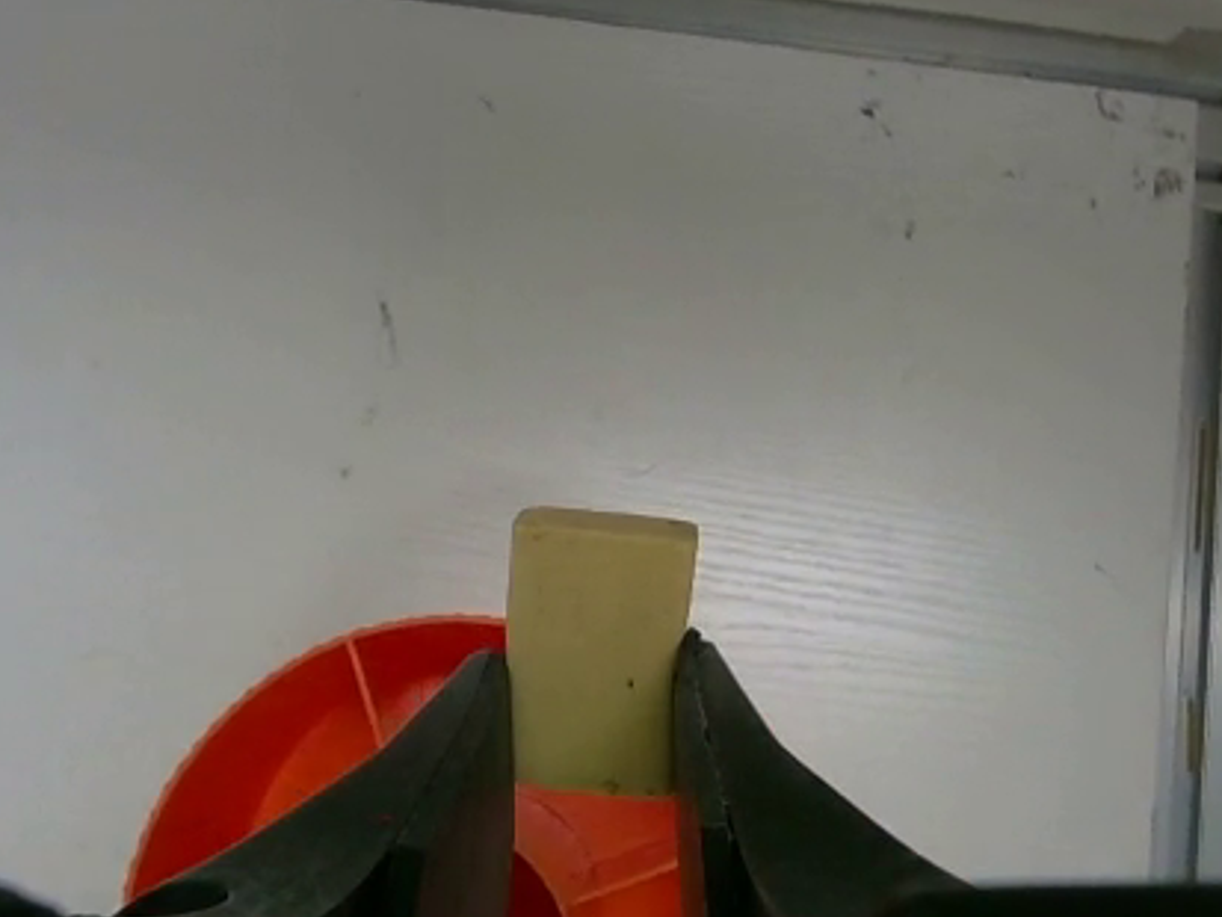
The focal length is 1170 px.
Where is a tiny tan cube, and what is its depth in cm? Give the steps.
Pixel: (596, 578)
Opposite edges: (580, 789), (607, 513)
Size in the image = √((607 − 580)² + (789 − 513)²) = 277 px
Real size ≈ 3.4 cm
Depth = focal length × real size / size in the image = 1170 × 3.4 / 277 = 14.4 cm
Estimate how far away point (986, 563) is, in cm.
36.9
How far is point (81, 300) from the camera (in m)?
0.389
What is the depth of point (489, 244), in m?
0.390
